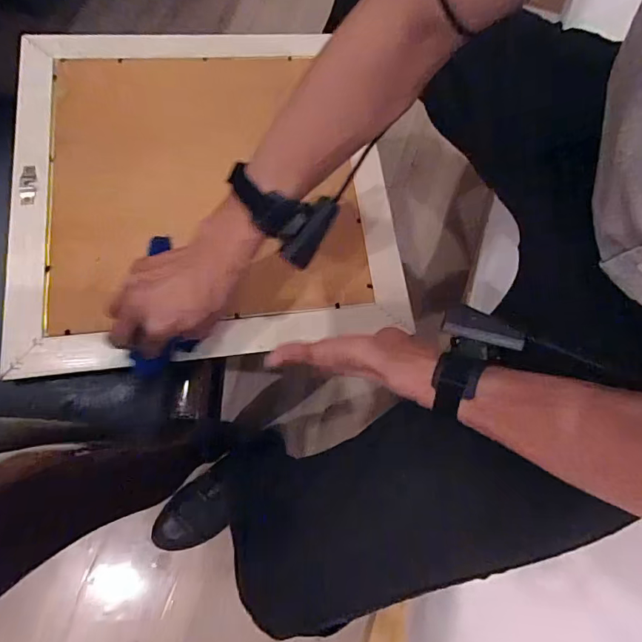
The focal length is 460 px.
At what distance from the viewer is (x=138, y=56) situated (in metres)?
0.562

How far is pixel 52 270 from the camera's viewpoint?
494mm

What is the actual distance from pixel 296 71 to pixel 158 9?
3.409ft

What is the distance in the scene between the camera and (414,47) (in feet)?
1.037

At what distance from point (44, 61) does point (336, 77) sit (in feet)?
1.396

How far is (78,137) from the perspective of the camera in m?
0.524

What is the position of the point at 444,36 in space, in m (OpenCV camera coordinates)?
(0.085, -0.196, 0.307)

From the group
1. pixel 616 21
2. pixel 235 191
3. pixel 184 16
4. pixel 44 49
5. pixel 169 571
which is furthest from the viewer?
pixel 184 16

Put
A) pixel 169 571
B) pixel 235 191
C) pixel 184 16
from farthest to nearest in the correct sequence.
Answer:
1. pixel 184 16
2. pixel 169 571
3. pixel 235 191

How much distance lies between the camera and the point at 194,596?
86.8 cm

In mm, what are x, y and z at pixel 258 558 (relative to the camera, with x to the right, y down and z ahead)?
(-56, 204, 420)

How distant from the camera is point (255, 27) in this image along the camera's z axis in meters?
1.565

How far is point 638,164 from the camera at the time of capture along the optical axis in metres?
0.248

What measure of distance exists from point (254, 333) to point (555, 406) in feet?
0.943

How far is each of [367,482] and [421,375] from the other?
0.115 metres

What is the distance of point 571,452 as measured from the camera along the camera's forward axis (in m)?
0.345

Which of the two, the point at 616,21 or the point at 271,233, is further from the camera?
the point at 616,21

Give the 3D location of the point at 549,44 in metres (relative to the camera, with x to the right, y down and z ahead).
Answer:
(0.248, -0.304, 0.493)

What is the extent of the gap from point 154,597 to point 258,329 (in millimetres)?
640

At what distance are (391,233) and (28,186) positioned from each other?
1.383 feet

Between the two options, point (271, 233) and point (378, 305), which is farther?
point (378, 305)

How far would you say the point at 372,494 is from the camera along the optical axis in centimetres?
44.0

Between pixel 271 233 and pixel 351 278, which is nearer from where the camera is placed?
pixel 271 233
